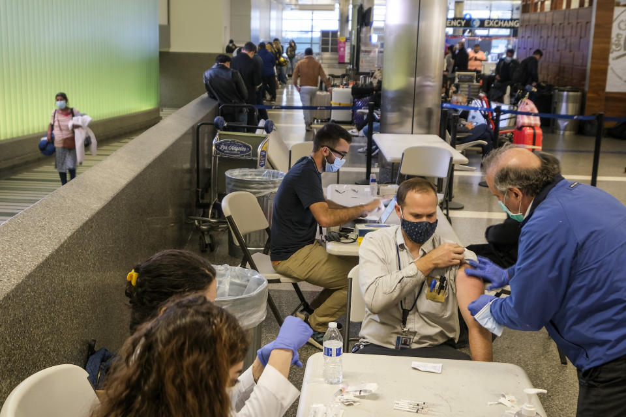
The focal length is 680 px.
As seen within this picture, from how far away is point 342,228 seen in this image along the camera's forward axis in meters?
4.42

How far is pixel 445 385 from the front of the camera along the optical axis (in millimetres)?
2361

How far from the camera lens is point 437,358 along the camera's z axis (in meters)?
2.93

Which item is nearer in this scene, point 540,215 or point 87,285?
point 540,215

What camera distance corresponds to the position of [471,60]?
23.0 metres

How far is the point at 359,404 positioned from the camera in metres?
2.23

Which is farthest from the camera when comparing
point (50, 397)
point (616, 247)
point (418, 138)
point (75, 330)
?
point (418, 138)

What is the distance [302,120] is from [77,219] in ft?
43.5

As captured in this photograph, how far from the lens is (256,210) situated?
4629 mm

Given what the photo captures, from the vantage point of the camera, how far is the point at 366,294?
3.02m

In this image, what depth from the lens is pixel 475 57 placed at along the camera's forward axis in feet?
76.5

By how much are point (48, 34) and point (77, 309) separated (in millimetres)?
7916

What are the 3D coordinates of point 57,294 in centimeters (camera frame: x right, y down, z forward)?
(-92, 31, 246)

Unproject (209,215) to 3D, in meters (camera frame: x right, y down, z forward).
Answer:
(-0.96, 0.07, 6.33)

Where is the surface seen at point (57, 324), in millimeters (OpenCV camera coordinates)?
(-925, 421, 2469)

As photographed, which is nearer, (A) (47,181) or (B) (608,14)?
(A) (47,181)

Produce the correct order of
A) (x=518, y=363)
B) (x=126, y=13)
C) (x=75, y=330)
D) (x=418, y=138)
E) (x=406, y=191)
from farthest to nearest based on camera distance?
1. (x=126, y=13)
2. (x=418, y=138)
3. (x=518, y=363)
4. (x=406, y=191)
5. (x=75, y=330)

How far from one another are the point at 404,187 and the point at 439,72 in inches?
234

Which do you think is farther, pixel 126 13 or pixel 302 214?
pixel 126 13

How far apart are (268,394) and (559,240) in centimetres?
106

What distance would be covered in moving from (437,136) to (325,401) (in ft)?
21.8

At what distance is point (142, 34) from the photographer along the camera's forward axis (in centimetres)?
1374

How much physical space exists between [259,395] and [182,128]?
4636mm
